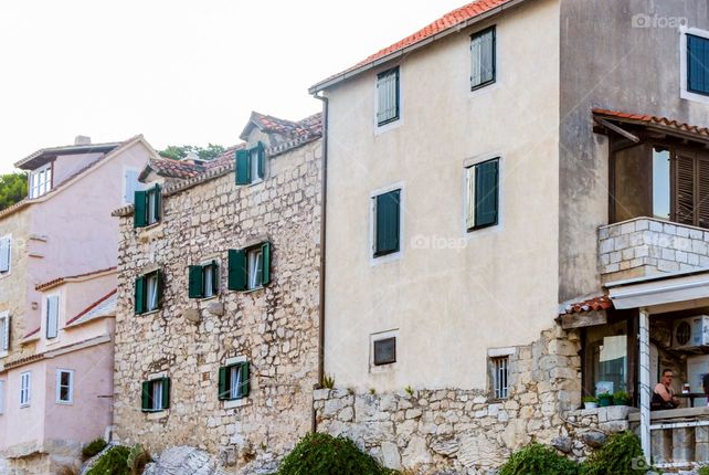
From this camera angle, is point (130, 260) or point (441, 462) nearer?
point (441, 462)

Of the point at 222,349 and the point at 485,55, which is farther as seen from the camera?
the point at 222,349

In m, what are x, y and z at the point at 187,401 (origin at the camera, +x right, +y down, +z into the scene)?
(-4.01, 3.94, 35.22)

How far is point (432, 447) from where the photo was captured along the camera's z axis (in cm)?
2731

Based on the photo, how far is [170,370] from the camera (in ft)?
119

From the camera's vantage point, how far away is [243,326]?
33511 mm

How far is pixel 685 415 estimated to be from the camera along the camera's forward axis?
22.7 meters

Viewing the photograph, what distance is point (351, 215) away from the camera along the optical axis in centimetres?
3041

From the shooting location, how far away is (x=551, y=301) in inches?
989

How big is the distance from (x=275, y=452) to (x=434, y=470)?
5598 mm

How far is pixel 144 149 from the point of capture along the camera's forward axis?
1867 inches

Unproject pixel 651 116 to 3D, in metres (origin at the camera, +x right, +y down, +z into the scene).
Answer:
(5.38, -2.20, 26.41)

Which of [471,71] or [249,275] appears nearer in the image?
[471,71]

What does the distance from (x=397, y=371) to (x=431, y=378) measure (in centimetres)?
112

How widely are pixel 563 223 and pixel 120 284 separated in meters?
16.9

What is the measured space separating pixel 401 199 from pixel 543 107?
4.32m

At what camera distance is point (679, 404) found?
2414 centimetres

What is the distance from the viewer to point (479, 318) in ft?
87.6

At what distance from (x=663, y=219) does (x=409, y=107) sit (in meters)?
6.18

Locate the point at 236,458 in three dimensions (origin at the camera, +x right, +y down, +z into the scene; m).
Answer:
(-2.63, 4.95, 32.77)

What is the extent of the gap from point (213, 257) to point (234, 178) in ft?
6.62
